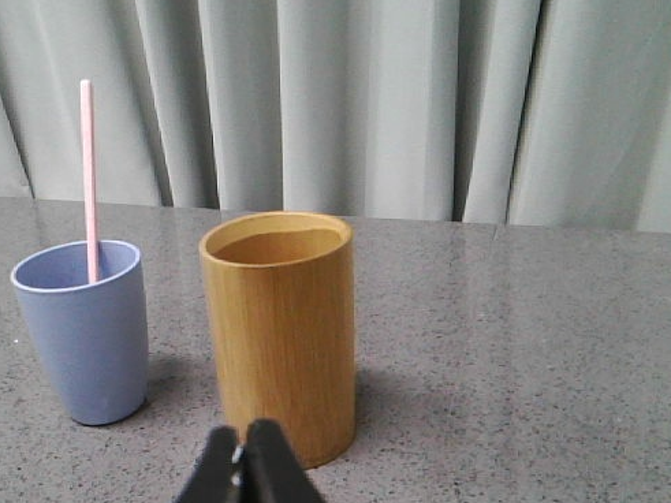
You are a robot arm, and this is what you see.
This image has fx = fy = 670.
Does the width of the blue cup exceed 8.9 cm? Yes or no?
No.
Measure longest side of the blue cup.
~12.0 cm.
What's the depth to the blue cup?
~39.3 cm.
